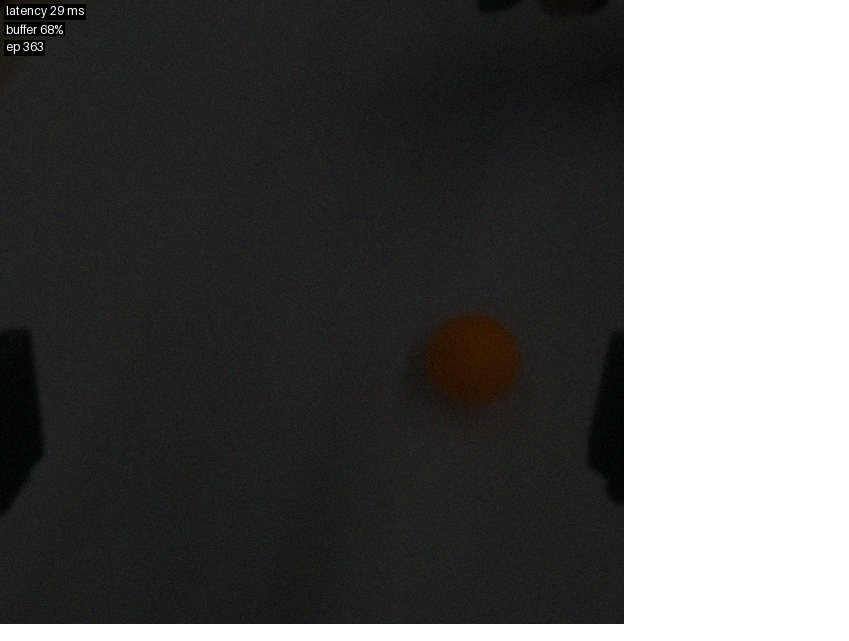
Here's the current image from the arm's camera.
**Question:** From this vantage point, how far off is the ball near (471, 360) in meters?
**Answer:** 0.239 meters

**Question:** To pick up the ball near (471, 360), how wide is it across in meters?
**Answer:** 0.040 meters

